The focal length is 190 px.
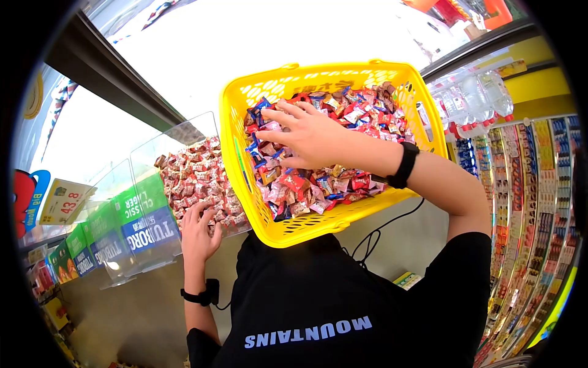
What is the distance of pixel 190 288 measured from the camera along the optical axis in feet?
1.117

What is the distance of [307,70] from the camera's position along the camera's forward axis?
300mm

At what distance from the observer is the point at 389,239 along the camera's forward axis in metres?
1.868

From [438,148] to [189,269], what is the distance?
0.669 meters

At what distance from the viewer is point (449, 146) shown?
2130 mm

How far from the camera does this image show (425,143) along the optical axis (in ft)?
1.324

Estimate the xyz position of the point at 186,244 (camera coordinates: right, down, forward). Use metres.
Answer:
(-0.270, 0.125, 0.371)

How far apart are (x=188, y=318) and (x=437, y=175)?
587mm

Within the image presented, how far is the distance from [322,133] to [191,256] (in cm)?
37.9

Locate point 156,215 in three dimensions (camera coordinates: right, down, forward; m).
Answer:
(-0.458, 0.078, 0.463)

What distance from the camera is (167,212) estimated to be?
1.521 ft

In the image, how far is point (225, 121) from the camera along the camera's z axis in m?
0.275

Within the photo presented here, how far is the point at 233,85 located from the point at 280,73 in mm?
87

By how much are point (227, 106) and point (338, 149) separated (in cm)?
19.8

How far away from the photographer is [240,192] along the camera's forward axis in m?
0.279

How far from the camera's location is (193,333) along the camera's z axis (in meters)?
0.254

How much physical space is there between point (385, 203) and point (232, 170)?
0.921 ft

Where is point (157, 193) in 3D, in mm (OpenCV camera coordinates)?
(-440, 9, 450)
